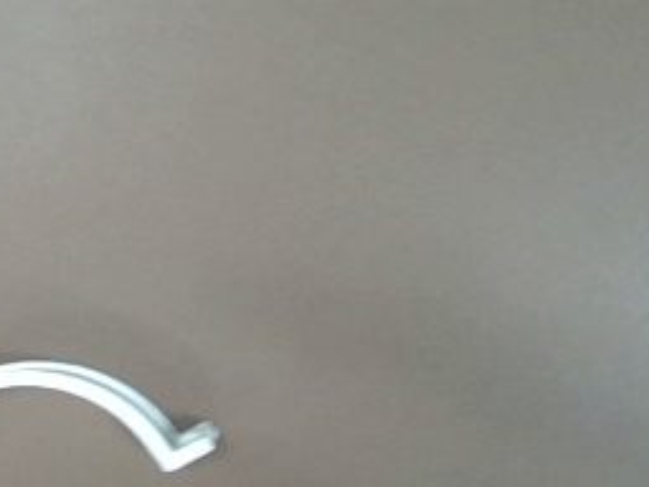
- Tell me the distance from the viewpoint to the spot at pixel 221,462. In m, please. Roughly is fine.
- 0.49 m
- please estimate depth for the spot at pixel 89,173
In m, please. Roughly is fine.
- 0.47 m
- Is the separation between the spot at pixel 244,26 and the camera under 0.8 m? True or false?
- true
